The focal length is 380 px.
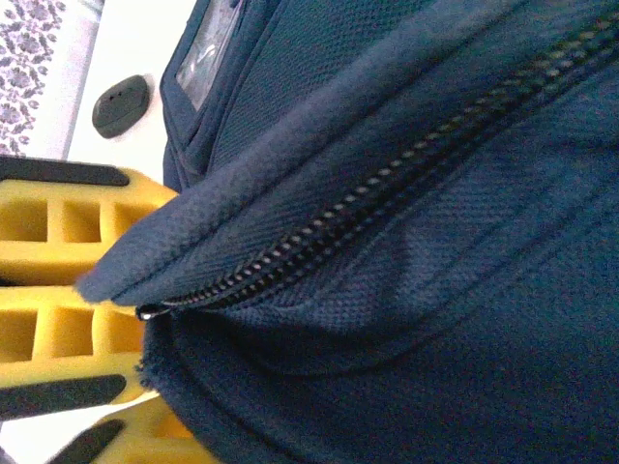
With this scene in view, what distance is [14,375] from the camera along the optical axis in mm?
73

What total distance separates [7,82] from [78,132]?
134mm

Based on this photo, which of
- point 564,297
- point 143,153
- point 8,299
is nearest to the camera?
point 564,297

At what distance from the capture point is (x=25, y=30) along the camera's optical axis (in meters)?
0.585

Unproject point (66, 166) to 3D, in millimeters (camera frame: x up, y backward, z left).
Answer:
(17, -92, 59)

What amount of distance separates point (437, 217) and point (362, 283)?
0.052ft

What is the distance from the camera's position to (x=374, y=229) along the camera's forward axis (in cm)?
6.1

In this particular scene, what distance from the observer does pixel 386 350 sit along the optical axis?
6.2 centimetres

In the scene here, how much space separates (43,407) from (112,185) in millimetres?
51

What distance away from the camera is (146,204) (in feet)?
0.319

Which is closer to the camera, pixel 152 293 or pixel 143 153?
pixel 152 293

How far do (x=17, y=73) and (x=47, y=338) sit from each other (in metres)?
0.688

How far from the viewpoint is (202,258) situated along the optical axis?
0.204 feet

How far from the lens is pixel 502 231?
5.8 centimetres

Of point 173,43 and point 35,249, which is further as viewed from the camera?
point 173,43

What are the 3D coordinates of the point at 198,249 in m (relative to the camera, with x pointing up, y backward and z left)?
(-0.002, -0.062, 0.018)

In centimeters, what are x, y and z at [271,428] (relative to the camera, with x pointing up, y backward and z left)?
(-2.9, -5.8, 0.6)

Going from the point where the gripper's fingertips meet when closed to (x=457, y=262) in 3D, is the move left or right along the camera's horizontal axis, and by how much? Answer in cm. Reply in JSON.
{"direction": "right", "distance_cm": 2.2}

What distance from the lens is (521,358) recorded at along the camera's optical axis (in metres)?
0.058

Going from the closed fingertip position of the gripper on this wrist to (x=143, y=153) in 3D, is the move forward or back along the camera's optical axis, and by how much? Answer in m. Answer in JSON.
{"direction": "forward", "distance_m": 0.336}

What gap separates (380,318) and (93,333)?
64 mm

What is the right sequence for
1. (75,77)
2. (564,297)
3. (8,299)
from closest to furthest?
(564,297), (8,299), (75,77)

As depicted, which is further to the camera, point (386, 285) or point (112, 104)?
point (112, 104)

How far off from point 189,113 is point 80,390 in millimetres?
177

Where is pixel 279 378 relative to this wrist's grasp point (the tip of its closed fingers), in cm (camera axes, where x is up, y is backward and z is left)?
(1.0, 2.7, 0.6)

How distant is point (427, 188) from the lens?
61 millimetres

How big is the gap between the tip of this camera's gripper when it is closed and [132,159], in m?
0.425
